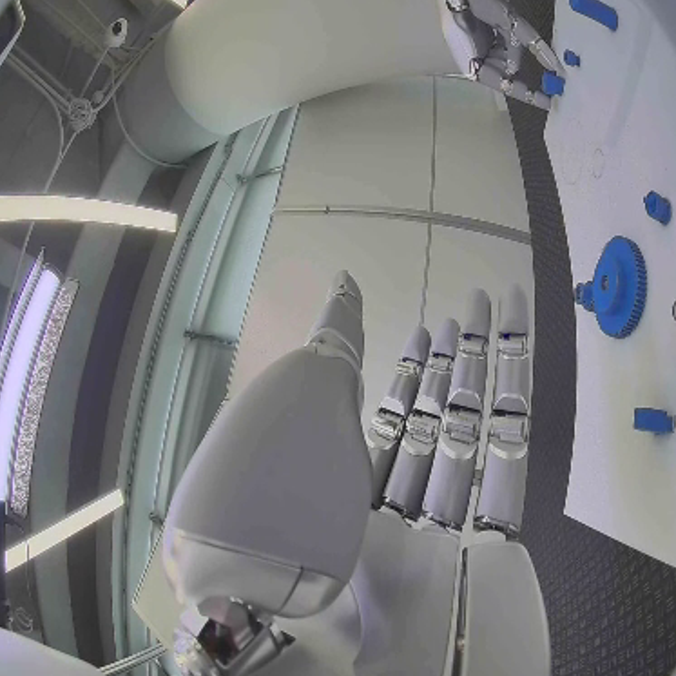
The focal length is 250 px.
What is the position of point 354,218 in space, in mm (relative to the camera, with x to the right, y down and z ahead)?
(78, -459, 1127)

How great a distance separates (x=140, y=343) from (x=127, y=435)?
1.776 feet

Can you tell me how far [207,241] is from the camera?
6.193 feet

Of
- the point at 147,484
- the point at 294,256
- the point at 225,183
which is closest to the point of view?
the point at 294,256

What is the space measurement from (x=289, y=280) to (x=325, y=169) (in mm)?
554

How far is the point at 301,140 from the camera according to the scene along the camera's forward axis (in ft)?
4.54

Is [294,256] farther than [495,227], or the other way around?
[294,256]

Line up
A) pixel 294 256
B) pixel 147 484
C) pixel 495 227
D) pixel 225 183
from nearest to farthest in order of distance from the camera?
pixel 495 227
pixel 294 256
pixel 147 484
pixel 225 183

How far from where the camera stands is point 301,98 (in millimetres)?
1367

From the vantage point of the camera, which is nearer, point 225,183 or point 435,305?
point 435,305

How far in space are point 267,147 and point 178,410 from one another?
6.864ft

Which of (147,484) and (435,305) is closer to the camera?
(435,305)

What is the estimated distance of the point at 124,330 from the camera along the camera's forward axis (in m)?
1.46

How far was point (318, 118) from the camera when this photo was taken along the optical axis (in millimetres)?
1378

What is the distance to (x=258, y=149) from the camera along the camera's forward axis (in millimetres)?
2138

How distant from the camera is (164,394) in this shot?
1.62 metres

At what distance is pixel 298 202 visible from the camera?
1.28 meters

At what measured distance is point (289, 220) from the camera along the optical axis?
4.180 ft

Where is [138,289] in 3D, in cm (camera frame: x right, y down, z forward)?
(-155.7, -34.6, 153.9)

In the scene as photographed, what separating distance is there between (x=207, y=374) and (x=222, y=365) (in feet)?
0.55

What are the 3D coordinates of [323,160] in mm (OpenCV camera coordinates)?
(-78, -814, 1275)

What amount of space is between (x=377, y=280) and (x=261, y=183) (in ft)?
5.06

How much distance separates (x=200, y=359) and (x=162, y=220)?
0.91 m
